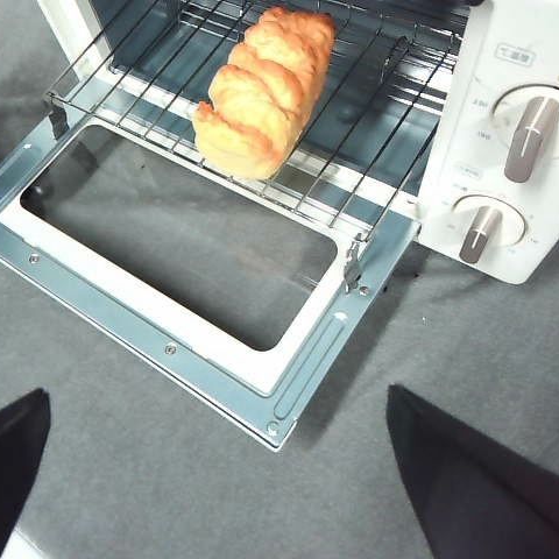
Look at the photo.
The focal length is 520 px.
how much do we shift the wrist sideways to center the fingers on the rack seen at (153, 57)
[millimetres] Digits only. Count left as positive.
Answer: 53
If the gripper were to line up with the bread, would it shift left or right?
Answer: right
Tool tip moves 73 mm along its heading. Still short of the oven afterwards?
Answer: Yes
